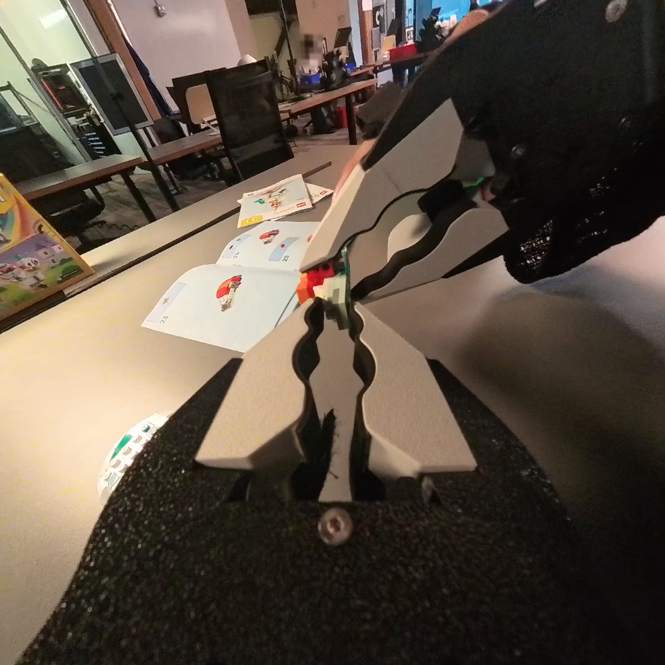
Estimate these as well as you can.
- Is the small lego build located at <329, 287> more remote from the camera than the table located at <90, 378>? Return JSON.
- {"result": false}
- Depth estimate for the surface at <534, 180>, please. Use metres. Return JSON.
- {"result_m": 0.127}
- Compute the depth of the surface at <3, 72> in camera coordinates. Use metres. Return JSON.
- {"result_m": 3.727}
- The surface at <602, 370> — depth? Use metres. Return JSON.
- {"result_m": 0.172}
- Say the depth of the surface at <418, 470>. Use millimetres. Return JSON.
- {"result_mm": 63}
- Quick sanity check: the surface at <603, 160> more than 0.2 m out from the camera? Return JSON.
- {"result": false}
